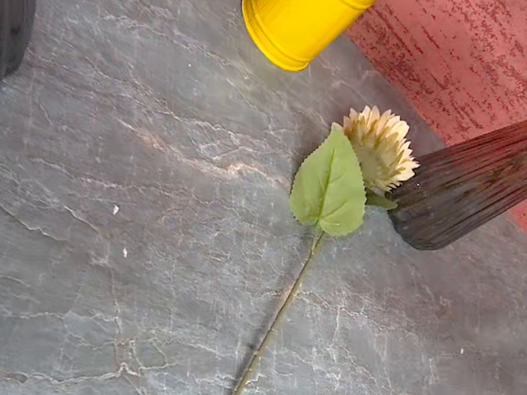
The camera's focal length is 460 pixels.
Width of the leaf at column 329, row 180 greater than 10 cm? Yes or no?
No
So how far away from us is the leaf at column 329, row 180 in this picture, in cm? A rough figure will do.
43
